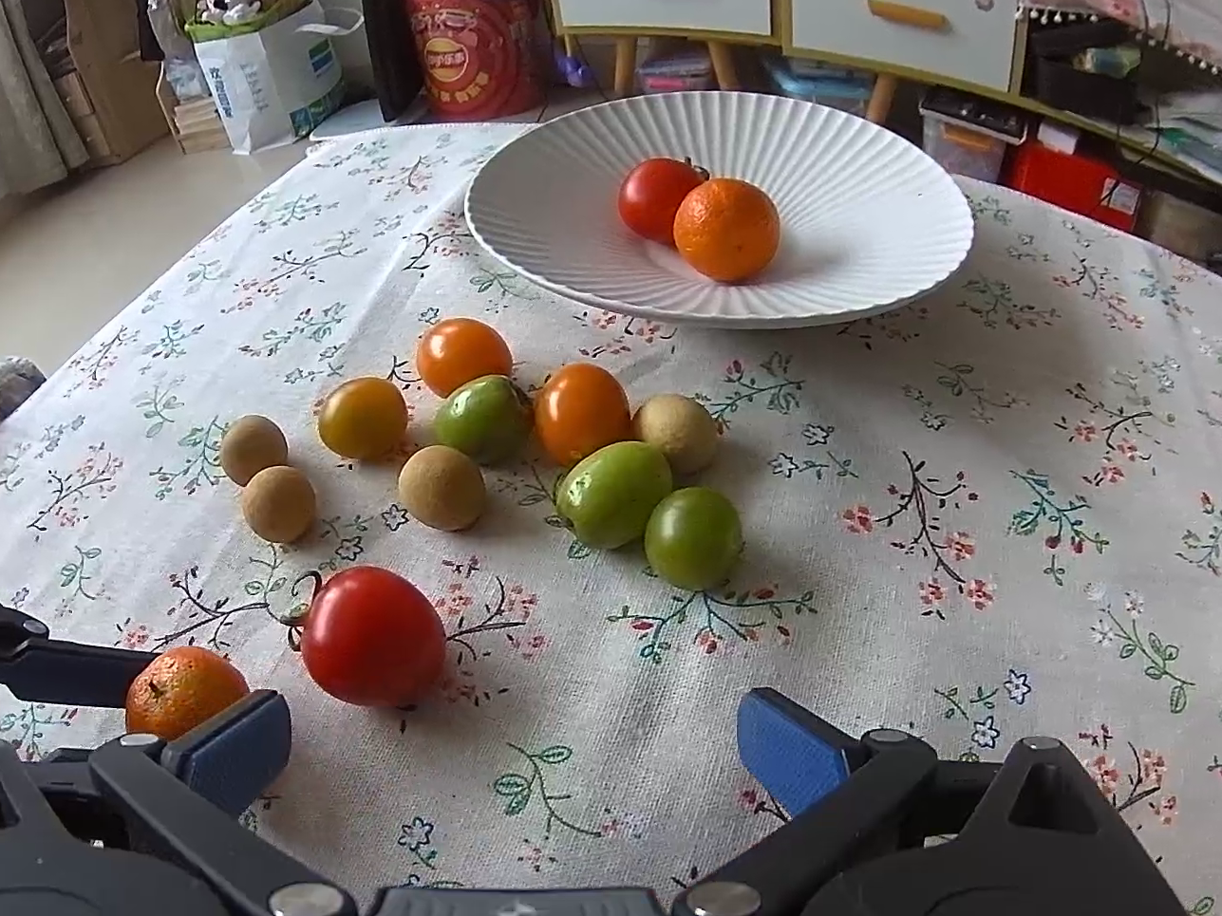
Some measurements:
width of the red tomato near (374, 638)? Roughly 0.037 metres.
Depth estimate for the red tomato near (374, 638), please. That's 0.168 metres.
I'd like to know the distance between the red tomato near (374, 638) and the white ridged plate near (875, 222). ~0.254 metres
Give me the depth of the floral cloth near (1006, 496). Looks like 0.187 metres.
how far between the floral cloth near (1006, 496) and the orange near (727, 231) That's roughly 0.137 metres.
